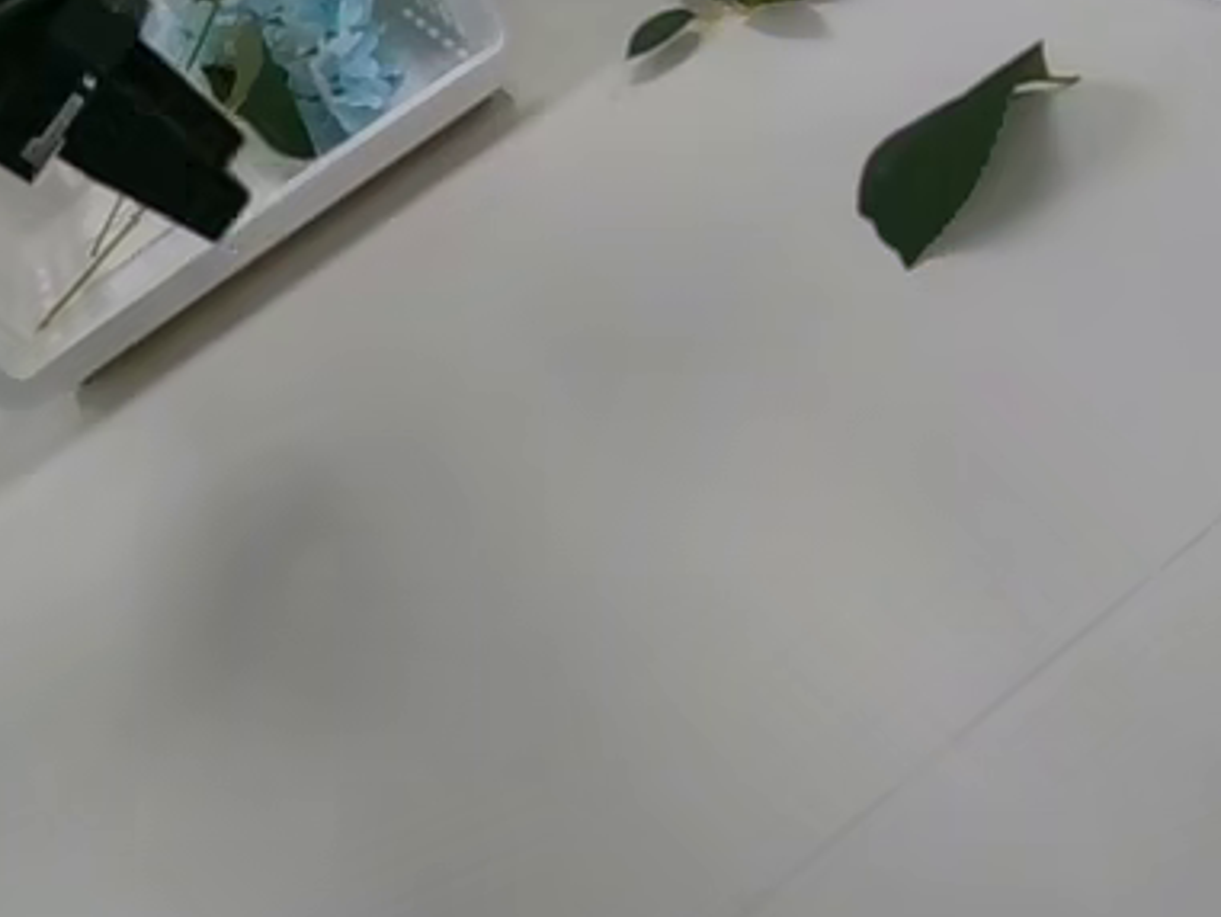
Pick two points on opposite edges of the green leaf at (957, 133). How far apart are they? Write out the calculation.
True span ≈ 9.1 cm
Edges: (875, 230), (1033, 45)
Span in pixels = √((1033 - 875)² + (230 - 45)²) = 243 px
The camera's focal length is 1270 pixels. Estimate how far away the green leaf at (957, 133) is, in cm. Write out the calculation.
Depth = focal length × true span / span in pixels = 1270 × 9.1 / 243 = 47.6 cm
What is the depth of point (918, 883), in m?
0.32
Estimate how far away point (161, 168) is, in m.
0.45
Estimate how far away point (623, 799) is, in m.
0.38
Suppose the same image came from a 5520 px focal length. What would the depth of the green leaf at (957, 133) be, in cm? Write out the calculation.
Depth = focal length × true span / span in pixels = 5520 × 9.1 / 243 = 206.7 cm
